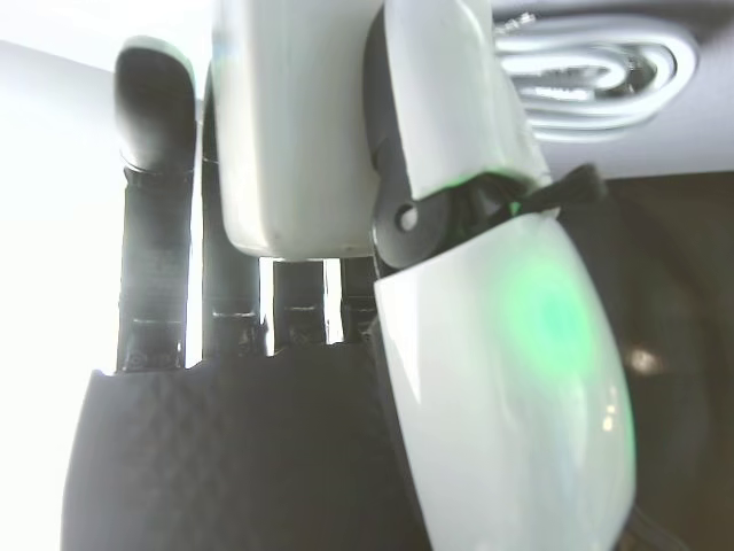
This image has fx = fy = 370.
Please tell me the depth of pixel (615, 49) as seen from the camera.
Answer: 164 mm.
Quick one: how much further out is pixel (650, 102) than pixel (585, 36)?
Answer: 29 mm.
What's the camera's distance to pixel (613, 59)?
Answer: 168 mm.
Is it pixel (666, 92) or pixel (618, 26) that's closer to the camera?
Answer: Pixel (618, 26).
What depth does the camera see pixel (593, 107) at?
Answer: 197 mm.
